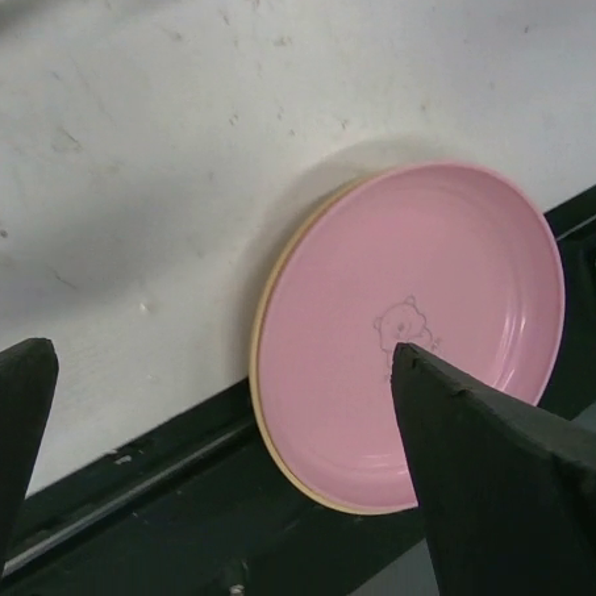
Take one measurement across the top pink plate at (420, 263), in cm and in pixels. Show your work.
Physical size ~ 19.8 cm
Edge pixels: (266, 443), (539, 211)
Size in the image = sqrt((539 - 266)**2 + (443 - 211)**2) = 358 px
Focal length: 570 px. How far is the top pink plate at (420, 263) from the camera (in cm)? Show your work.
Depth = focal length * physical size / size in the image = 570 * 19.8 / 358 = 31.5 cm
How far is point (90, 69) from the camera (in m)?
0.254
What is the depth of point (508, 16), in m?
0.346
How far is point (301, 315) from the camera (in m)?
0.299
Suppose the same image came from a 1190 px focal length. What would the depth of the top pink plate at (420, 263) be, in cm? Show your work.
Depth = focal length * physical size / size in the image = 1190 * 19.8 / 358 = 65.8 cm
